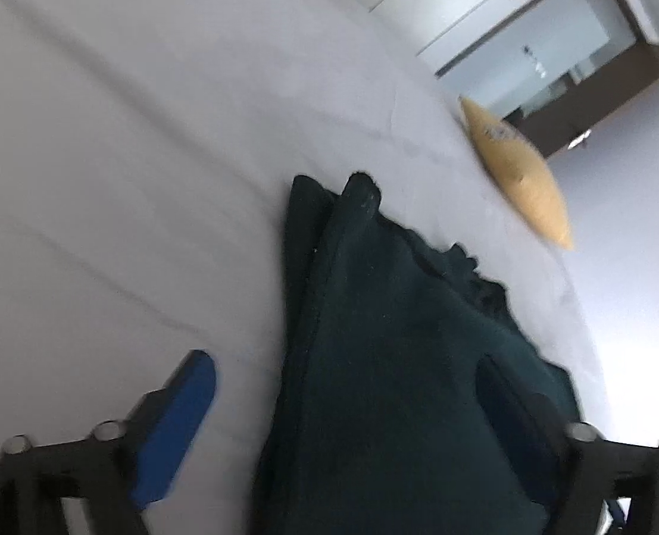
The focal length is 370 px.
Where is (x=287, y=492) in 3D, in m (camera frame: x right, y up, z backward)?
(-0.020, -0.102, -0.143)

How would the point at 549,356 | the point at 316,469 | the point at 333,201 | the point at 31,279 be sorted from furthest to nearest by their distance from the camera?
the point at 549,356 → the point at 333,201 → the point at 316,469 → the point at 31,279

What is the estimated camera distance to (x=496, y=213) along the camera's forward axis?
28.72 inches

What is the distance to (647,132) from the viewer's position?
169.7cm

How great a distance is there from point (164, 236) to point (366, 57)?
2.173 feet

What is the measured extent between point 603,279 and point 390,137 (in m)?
1.950

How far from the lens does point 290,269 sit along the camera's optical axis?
8.82 inches

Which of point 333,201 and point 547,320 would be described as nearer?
point 333,201

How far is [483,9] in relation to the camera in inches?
68.86

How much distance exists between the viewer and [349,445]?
0.178 m

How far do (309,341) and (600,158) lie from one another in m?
2.725

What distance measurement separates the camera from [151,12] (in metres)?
0.251

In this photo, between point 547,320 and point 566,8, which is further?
point 566,8

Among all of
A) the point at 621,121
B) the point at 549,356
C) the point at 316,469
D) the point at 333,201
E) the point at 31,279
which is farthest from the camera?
the point at 621,121

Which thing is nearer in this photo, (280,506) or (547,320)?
(280,506)

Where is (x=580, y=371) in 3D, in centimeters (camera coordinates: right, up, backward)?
(54.6, -23.6, -64.7)

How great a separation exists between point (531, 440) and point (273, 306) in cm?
15.6

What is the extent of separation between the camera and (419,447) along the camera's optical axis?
7.97 inches

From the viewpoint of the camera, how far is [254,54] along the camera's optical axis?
0.343 metres

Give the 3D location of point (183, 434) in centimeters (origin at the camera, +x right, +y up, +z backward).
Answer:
(-3.9, -4.5, -8.6)

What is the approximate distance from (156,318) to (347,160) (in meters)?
0.267

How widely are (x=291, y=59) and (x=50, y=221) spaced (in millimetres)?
373

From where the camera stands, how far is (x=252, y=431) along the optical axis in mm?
155
